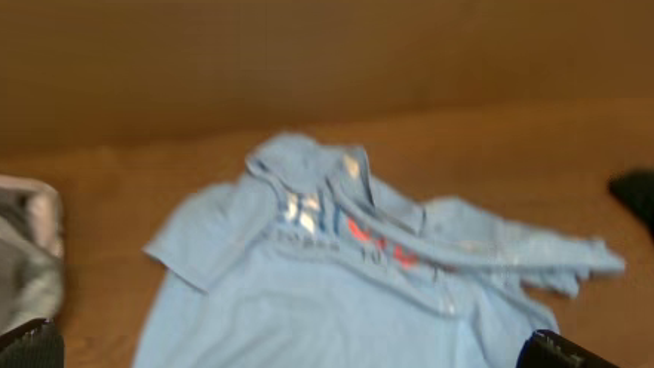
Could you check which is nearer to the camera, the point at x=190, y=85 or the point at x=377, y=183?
the point at x=190, y=85
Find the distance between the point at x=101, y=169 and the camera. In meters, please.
0.609 metres
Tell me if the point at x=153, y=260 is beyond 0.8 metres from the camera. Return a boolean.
false
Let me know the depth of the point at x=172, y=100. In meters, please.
0.569 metres
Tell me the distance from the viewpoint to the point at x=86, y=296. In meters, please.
0.534 metres
